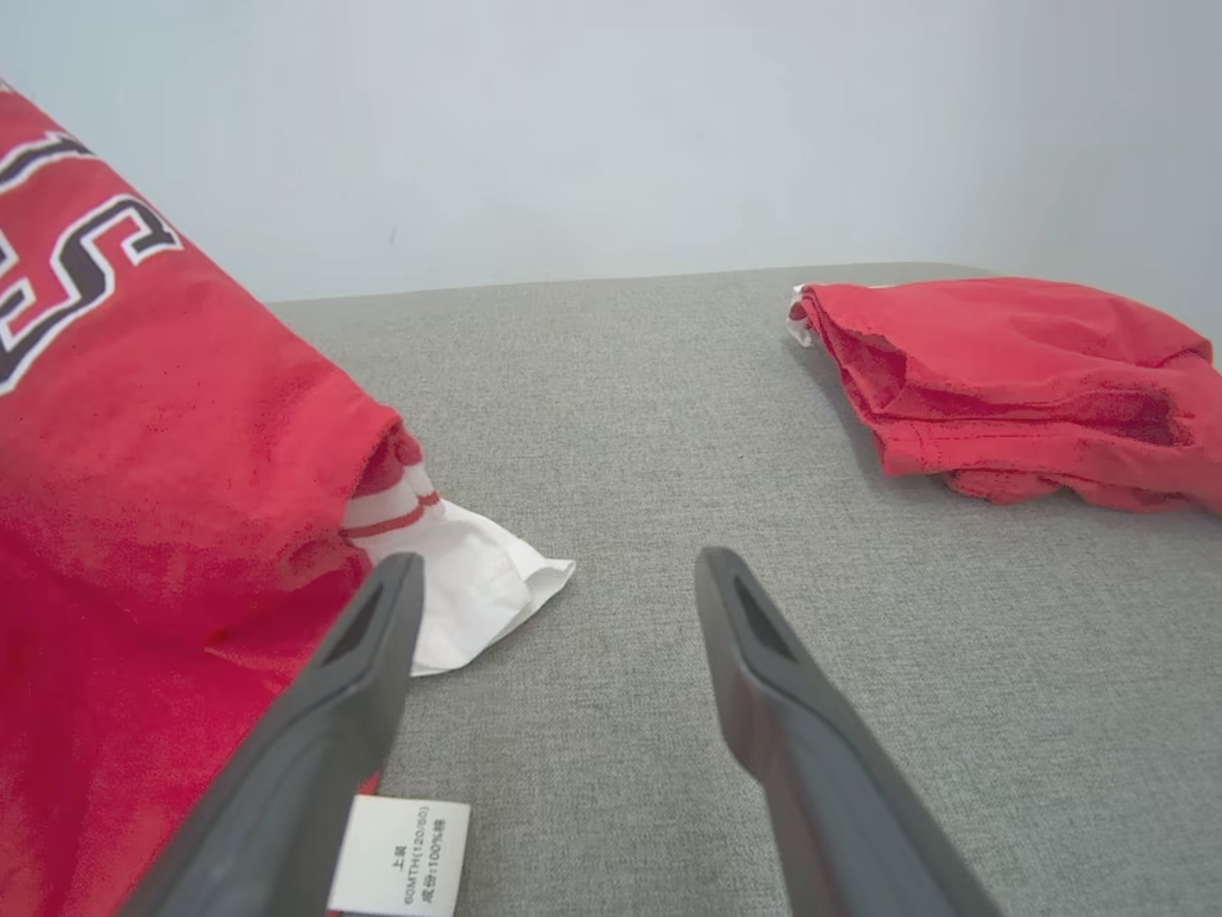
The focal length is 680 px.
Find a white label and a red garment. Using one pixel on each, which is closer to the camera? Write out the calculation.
White label: pixel (400, 857), depth: about 16.4 cm
Red garment: pixel (1032, 387), depth: about 22.1 cm
Comparison: 16.4 < 22.1
Closer: white label
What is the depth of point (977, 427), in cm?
22.9
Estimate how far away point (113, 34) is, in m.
0.50
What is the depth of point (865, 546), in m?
0.23
